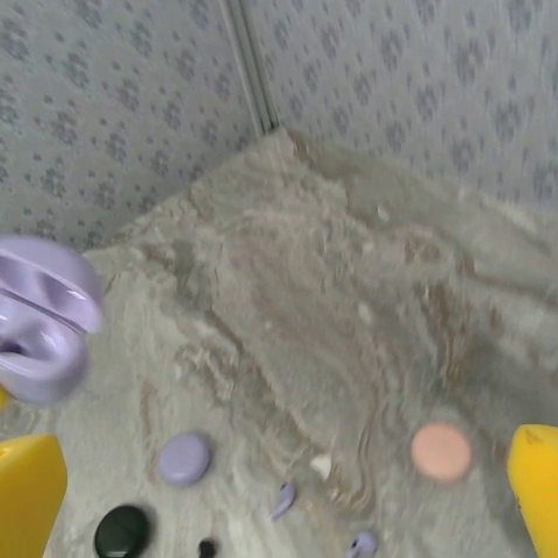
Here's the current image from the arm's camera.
Input: With a left-right mirroring error, which side of the gripper would the pink disc at <441, 448> show up on in the camera image, left or right?
Output: left
Input: Which side of the frame, right or left, would you cut away to lose the lilac disc at <185, 453> while keeping the lilac earbud at <288, 487>?
Output: left
Input: To find the pink disc at <441, 448> in a copy of this photo flipped top-to-bottom, should you look on the right or left?
Output: right
Input: Starting at the lilac earbud at <288, 487> in the picture, which horizontal direction leads away from the lilac disc at <185, 453>, left or right?
Output: right
